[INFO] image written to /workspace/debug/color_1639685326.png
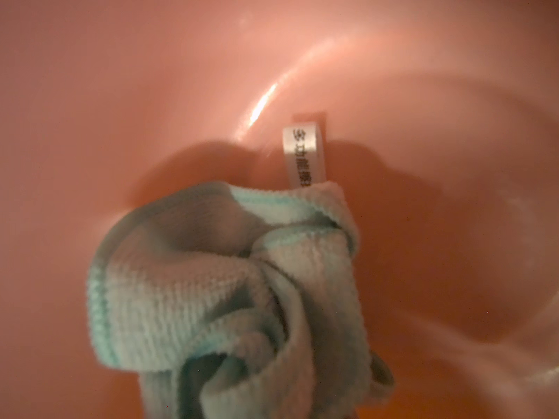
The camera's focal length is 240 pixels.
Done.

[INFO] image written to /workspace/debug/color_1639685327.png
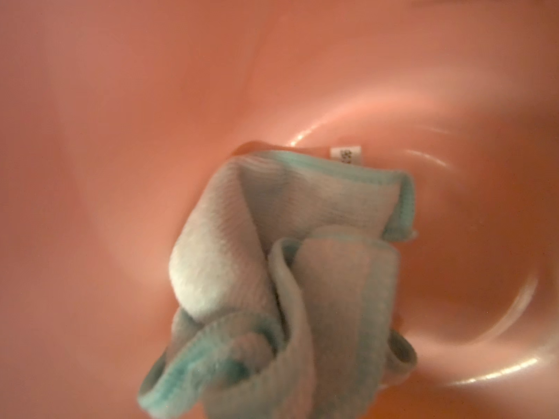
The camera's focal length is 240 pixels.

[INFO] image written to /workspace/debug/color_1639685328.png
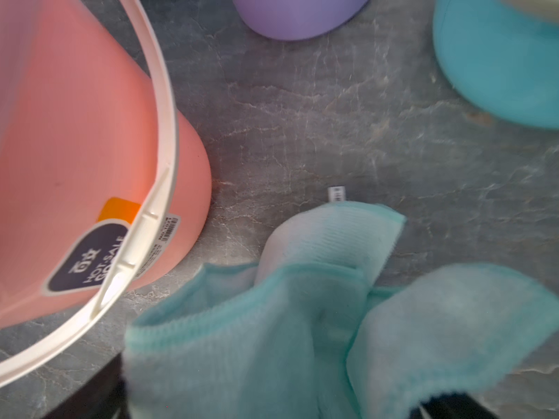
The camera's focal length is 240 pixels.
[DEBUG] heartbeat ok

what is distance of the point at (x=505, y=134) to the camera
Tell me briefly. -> 19.1 cm or so.
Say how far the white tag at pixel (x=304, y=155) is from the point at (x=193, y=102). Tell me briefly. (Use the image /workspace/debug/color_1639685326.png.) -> They're about 4.0 cm apart.
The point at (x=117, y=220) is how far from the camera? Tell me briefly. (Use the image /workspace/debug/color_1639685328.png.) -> Its depth is about 10.9 cm.
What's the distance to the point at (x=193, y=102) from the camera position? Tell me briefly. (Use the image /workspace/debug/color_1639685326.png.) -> Estimated at 7.4 cm.
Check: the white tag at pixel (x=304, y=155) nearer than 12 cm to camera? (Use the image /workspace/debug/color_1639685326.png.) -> Yes.
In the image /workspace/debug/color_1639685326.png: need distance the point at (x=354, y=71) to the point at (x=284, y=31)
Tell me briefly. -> My estimate is 2.4 cm.
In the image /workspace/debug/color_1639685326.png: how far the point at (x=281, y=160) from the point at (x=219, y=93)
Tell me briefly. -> 2.9 cm or so.
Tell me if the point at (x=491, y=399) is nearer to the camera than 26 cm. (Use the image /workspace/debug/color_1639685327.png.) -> Yes.
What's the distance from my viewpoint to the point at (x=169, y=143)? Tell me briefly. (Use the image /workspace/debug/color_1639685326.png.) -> Depth: 7.7 cm.
